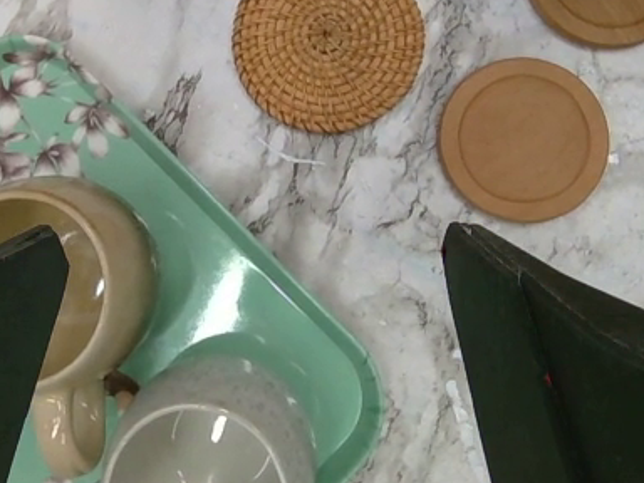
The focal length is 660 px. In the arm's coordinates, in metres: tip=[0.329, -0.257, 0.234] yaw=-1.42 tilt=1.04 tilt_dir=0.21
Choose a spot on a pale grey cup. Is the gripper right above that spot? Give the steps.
Pale grey cup: at (208, 472)
Where the gripper would land: (304, 254)
Gap right in the image: about -0.051 m
Gap up in the image: about -0.113 m
Image right, in the arm's axes = (cos(yaw), sin(yaw)) = (cos(-1.42), sin(-1.42)) = (0.150, -0.989)
Image up, in the arm's axes = (-sin(yaw), cos(yaw)) = (0.989, 0.150)
Move = gap right * image right + gap up * image up = -0.051 * (0.150, -0.989) + (-0.113) * (0.989, 0.150) = (-0.119, 0.033) m
Goal = tip + move = (0.329, -0.257) + (-0.119, 0.033) = (0.210, -0.224) m
Distance to move = sqrt((-0.119)^2 + 0.033^2) = 0.123 m
Lined up (within 0.02 m)? 0.123 >= 0.02, so no
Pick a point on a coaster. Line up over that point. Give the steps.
Coaster: at (329, 27)
Where the gripper would land: (304, 254)
Gap right in the image: about 0.015 m
Gap up in the image: about 0.125 m
Image right, in the arm's axes = (cos(yaw), sin(yaw)) = (cos(-1.42), sin(-1.42)) = (0.150, -0.989)
Image up, in the arm's axes = (-sin(yaw), cos(yaw)) = (0.989, 0.150)
Move = gap right * image right + gap up * image up = 0.015 * (0.150, -0.989) + 0.125 * (0.989, 0.150) = (0.126, 0.004) m
Goal = tip + move = (0.329, -0.257) + (0.126, 0.004) = (0.455, -0.253) m
Distance to move = sqrt(0.126^2 + 0.004^2) = 0.126 m
Lined up already (within 0.02 m)? 0.126 >= 0.02, so no
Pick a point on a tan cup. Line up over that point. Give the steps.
Tan cup: at (108, 299)
Where the gripper would land: (304, 254)
Gap right in the image: about -0.077 m
Gap up in the image: about -0.020 m
Image right, in the arm's axes = (cos(yaw), sin(yaw)) = (cos(-1.42), sin(-1.42)) = (0.150, -0.989)
Image up, in the arm's axes = (-sin(yaw), cos(yaw)) = (0.989, 0.150)
Move = gap right * image right + gap up * image up = -0.077 * (0.150, -0.989) + (-0.020) * (0.989, 0.150) = (-0.031, 0.073) m
Goal = tip + move = (0.329, -0.257) + (-0.031, 0.073) = (0.298, -0.184) m
Distance to move = sqrt((-0.031)^2 + 0.073^2) = 0.079 m
Lined up already (within 0.02 m)? 0.079 >= 0.02, so no
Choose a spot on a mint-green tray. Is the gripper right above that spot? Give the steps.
Mint-green tray: at (19, 111)
Where the gripper would land: (304, 254)
Gap right in the image: about -0.164 m
Gap up in the image: about 0.082 m
Image right, in the arm's axes = (cos(yaw), sin(yaw)) = (cos(-1.42), sin(-1.42)) = (0.150, -0.989)
Image up, in the arm's axes = (-sin(yaw), cos(yaw)) = (0.989, 0.150)
Move = gap right * image right + gap up * image up = -0.164 * (0.150, -0.989) + 0.082 * (0.989, 0.150) = (0.056, 0.174) m
Goal = tip + move = (0.329, -0.257) + (0.056, 0.174) = (0.385, -0.083) m
Distance to move = sqrt(0.056^2 + 0.174^2) = 0.183 m
Lined up (within 0.02 m)? 0.183 >= 0.02, so no
